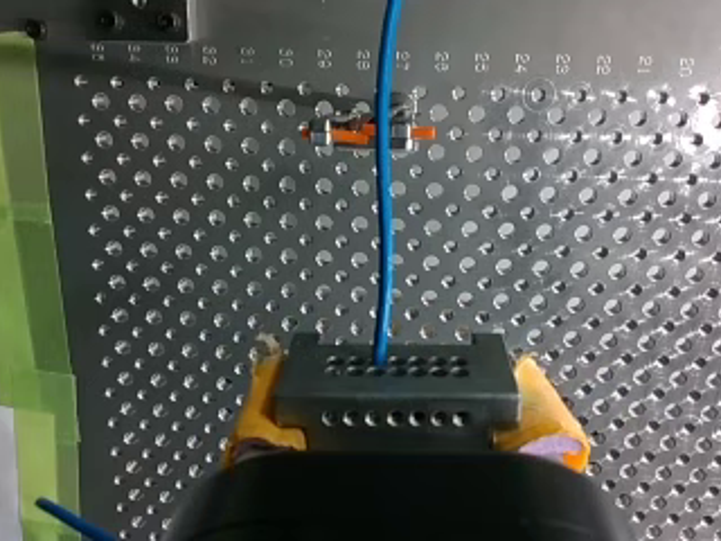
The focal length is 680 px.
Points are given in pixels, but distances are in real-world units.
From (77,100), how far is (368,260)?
0.177 m

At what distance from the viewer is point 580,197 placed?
0.355 meters

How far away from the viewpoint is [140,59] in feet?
1.188

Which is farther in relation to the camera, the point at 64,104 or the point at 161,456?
the point at 161,456

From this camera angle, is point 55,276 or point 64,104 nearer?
point 64,104

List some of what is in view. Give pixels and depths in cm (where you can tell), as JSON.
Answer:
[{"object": "clip", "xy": [368, 134], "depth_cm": 20.5}, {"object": "dark connector", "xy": [390, 377]}, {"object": "table", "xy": [695, 280], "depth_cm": 36.0}, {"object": "blue cable", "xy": [388, 226]}]

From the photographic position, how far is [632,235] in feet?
1.170

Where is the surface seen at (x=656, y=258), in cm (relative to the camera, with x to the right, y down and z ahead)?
(15.8, -0.7, 35.8)

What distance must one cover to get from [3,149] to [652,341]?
0.374m

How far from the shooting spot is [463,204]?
14.25 inches

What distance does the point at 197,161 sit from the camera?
37.5cm

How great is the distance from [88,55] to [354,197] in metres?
0.156

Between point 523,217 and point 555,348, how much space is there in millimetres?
77

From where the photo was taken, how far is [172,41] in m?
0.353

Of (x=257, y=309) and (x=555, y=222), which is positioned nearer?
(x=555, y=222)

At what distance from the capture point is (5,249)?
399 millimetres

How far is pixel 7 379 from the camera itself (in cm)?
42.1

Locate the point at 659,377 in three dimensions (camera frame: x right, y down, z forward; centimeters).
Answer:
(16.8, 6.0, 37.4)
